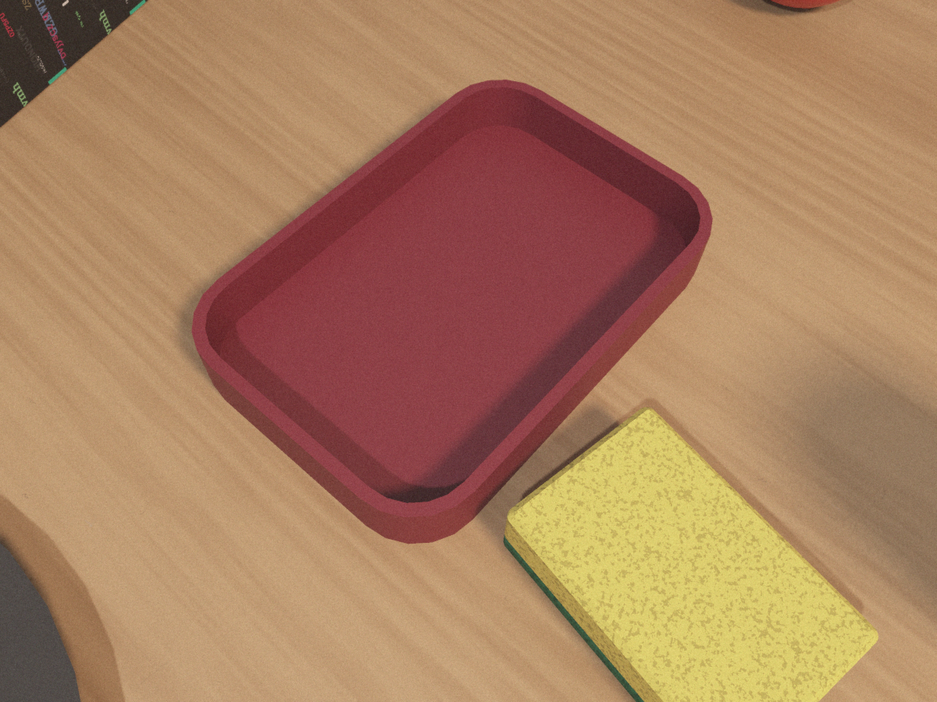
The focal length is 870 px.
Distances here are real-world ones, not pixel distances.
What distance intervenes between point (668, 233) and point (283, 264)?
0.145m

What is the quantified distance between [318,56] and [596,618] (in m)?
0.270

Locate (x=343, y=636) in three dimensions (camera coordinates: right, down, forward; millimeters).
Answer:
(-37, 84, 256)

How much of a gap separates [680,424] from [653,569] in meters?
0.066

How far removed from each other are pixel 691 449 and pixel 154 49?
29.0cm

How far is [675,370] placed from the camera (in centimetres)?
30.5

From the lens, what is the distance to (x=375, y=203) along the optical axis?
13.16 inches

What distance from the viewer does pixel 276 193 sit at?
343 mm

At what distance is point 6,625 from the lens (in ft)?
0.791

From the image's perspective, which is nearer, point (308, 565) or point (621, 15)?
point (308, 565)

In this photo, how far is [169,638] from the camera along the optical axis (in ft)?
0.835

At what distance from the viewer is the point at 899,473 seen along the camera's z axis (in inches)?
11.25

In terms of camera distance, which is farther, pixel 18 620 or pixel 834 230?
pixel 834 230

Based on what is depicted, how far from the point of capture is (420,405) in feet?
0.959

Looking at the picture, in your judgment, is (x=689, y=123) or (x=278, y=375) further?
(x=689, y=123)

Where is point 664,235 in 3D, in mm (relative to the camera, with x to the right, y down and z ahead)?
(75, -44, 332)

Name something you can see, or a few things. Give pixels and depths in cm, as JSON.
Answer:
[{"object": "tray", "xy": [451, 304], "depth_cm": 31.4}]

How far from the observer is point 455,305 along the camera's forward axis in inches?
12.34
